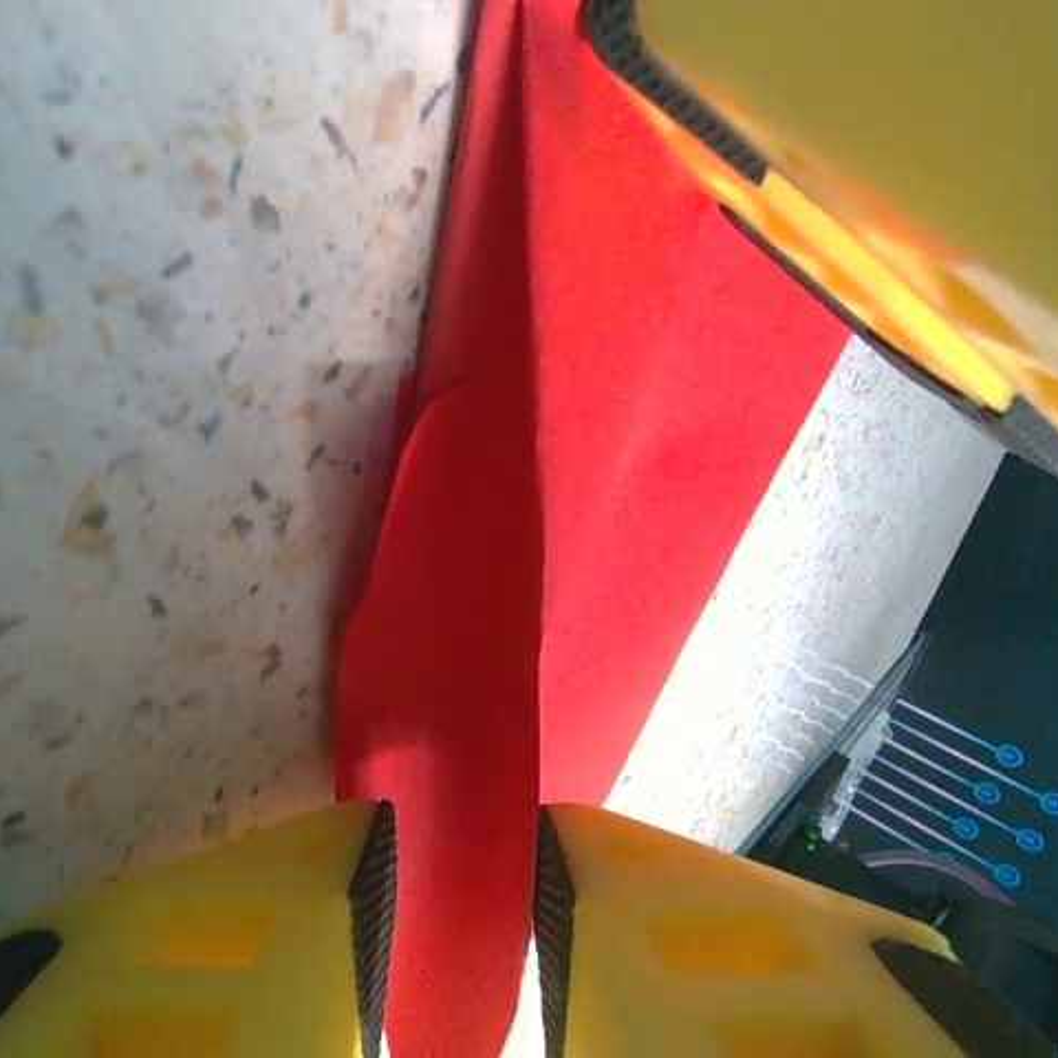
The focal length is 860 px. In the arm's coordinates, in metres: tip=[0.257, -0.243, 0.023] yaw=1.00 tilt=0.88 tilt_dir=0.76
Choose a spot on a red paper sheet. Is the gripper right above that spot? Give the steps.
Red paper sheet: at (620, 375)
Spot straight below the gripper: (444, 828)
Offset right in the image: about 0.042 m
Offset up in the image: about 0.036 m
Image right, in the arm's axes = (cos(yaw), sin(yaw)) = (cos(1.00), sin(1.00)) = (0.540, 0.841)
Image up, in the arm's axes = (-sin(yaw), cos(yaw)) = (-0.841, 0.540)
Move = offset right * image right + offset up * image up = 0.042 * (0.540, 0.841) + 0.036 * (-0.841, 0.540) = (-0.008, 0.055) m
Goal = tip + move = (0.257, -0.243) + (-0.008, 0.055) = (0.249, -0.188) m
Length of the move = sqrt((-0.008)^2 + 0.055^2) = 0.056 m
Lined up (within 0.02 m)? 0.056 >= 0.02, so no
